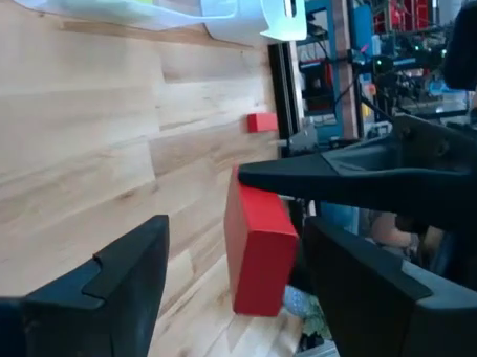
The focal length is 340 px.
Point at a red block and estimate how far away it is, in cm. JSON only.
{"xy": [262, 238], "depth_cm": 11.1}
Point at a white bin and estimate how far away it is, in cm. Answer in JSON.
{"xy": [89, 1], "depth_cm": 23.1}
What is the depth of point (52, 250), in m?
0.235
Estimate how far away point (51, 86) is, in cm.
23.9
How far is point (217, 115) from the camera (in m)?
0.442
